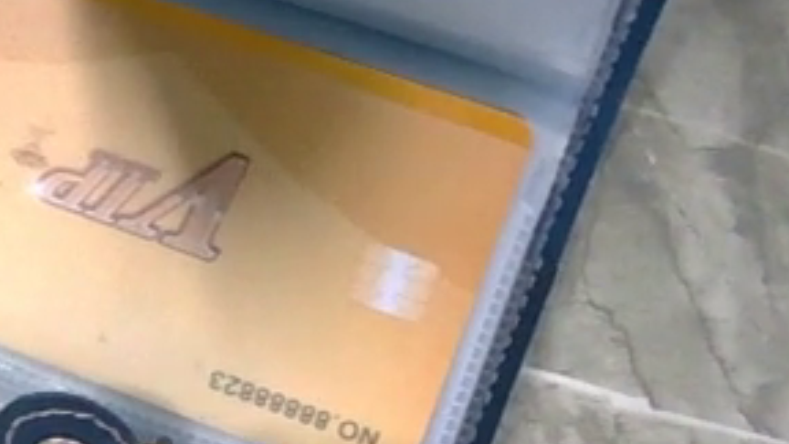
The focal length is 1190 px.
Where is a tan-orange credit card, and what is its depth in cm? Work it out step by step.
Pixel: (193, 209)
Opposite edges: (132, 396), (251, 32)
Size in the image = sqrt((251 - 132)^2 + (396 - 32)^2) = 383 px
Physical size ≈ 5.4 cm
Depth = focal length * physical size / size in the image = 1190 * 5.4 / 383 = 16.8 cm
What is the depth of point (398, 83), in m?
0.161
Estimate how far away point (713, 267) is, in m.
0.171
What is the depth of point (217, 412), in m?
0.167
